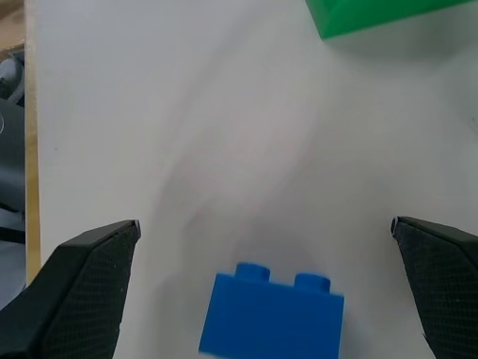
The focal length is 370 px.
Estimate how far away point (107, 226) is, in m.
0.094
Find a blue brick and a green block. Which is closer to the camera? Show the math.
Blue brick: pixel (273, 325), depth ≈ 8.8 cm
Green block: pixel (346, 3), depth ≈ 12.6 cm
Comparison: 8.8 < 12.6
Closer: blue brick
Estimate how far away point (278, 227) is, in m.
0.118
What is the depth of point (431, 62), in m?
0.131
